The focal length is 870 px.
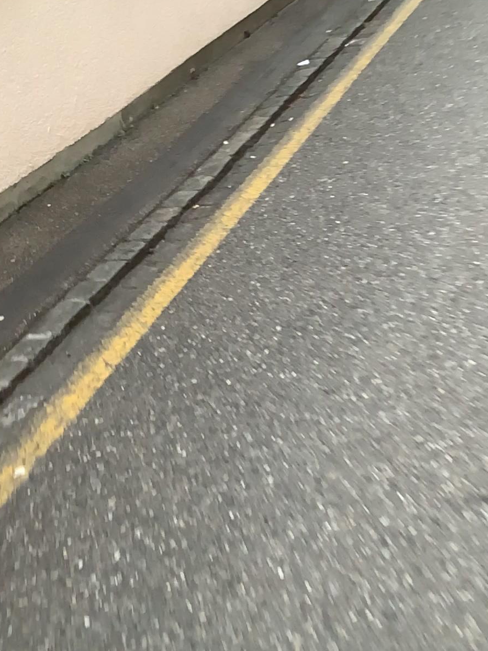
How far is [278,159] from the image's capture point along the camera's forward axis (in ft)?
12.5

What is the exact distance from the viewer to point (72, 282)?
10.3 ft

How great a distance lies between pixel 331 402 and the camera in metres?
2.25

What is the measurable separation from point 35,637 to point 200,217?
198 centimetres

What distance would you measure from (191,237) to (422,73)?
1.86 meters

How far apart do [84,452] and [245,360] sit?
1.70 feet

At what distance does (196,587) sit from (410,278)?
1263mm

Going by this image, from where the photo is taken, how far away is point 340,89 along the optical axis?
450 cm

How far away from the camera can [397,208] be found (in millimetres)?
3149

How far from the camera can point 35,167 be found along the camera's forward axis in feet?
12.9

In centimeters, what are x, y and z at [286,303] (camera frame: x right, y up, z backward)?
(13, 7, -274)

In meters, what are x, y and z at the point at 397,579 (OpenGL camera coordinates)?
(0.30, -0.49, -1.72)

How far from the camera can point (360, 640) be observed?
1.62 meters

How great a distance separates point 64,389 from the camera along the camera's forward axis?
2.58 m

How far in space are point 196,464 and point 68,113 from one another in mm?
2462

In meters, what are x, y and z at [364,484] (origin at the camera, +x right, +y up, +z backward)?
(0.27, -0.35, -1.96)

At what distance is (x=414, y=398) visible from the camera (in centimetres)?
219
